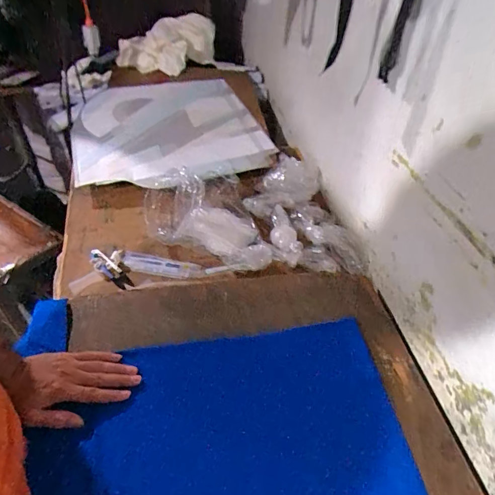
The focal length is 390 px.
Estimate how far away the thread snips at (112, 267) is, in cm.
77.4
